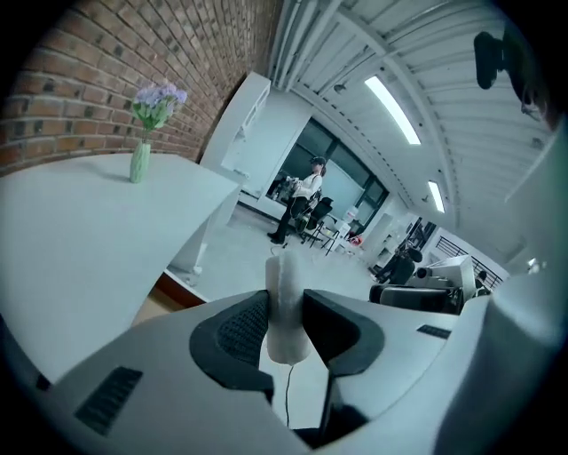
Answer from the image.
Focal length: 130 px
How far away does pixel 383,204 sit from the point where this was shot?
4.109 metres, roughly.

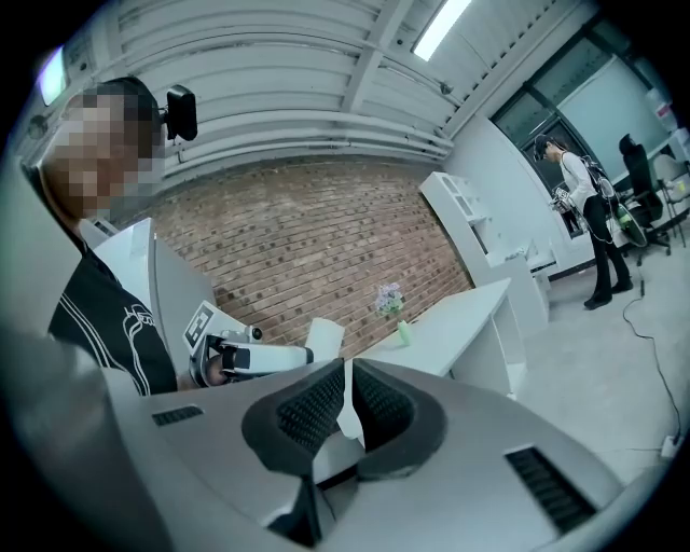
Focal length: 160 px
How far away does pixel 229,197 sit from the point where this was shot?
1.089 metres, roughly.

